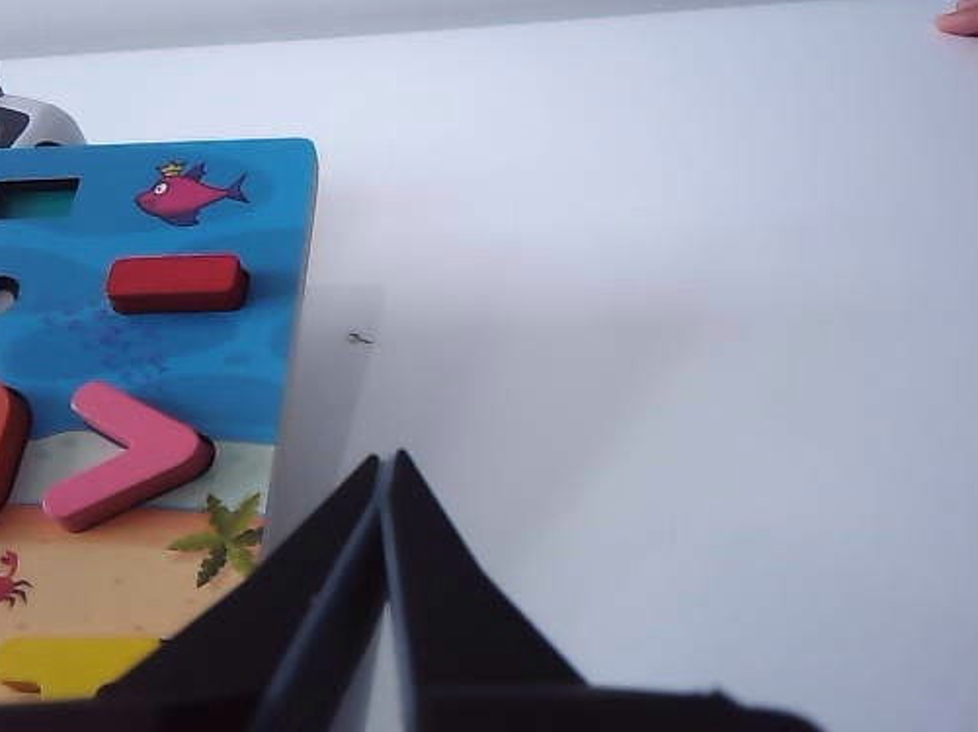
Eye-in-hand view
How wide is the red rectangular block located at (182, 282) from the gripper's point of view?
It's about 0.5 inches across.

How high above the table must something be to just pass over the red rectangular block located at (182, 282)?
It reaches 2.3 inches.

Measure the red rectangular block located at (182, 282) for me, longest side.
Somewhere around 1.3 inches.

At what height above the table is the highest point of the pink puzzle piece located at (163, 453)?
Its top is 1.8 inches up.

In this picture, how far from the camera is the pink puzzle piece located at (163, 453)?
It's roughly 7.3 inches from the lens.

